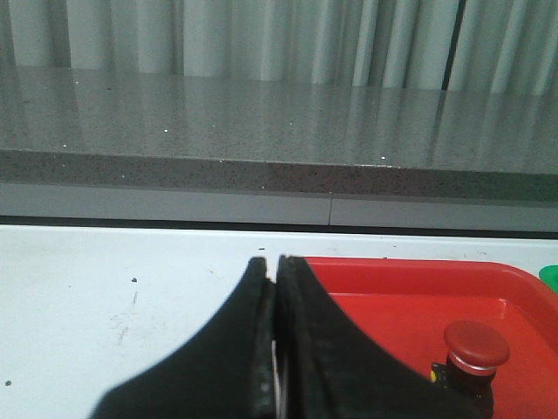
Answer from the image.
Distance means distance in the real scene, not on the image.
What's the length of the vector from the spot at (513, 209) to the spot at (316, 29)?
approx 0.690 m
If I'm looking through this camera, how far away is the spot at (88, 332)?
0.367 m or so.
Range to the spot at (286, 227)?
It's 0.567 m away.
